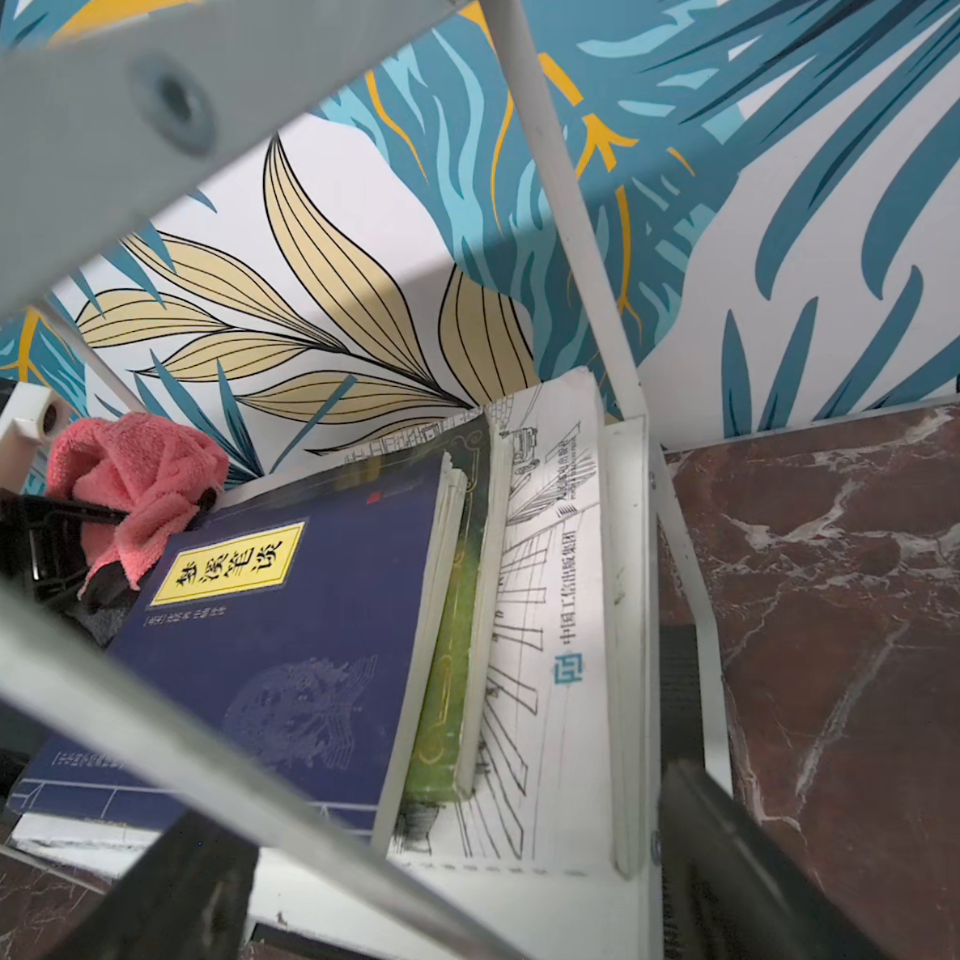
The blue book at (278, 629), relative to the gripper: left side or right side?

left

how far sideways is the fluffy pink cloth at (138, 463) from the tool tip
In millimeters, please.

left by 196

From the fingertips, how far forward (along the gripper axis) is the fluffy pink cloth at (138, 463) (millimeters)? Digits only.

236

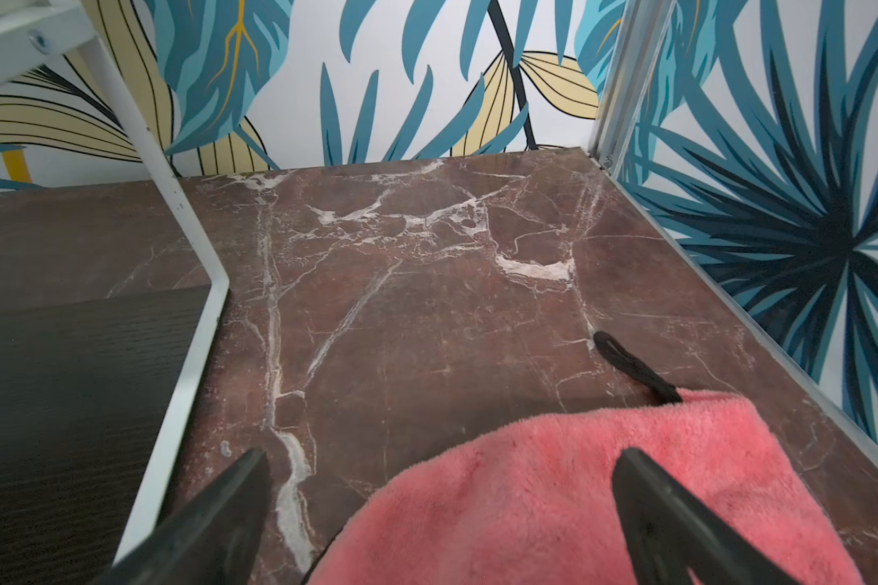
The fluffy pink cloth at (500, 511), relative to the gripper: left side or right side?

right

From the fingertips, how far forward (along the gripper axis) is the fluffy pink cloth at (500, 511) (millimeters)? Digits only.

29

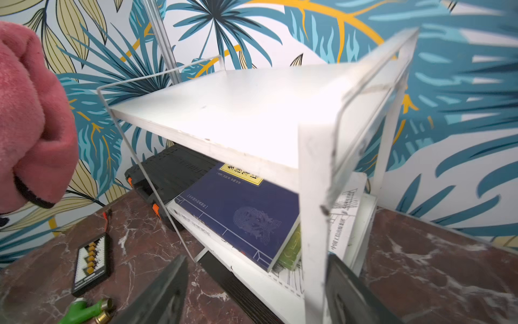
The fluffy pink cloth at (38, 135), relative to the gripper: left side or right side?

left

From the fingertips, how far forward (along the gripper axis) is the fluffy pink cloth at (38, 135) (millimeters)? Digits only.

81

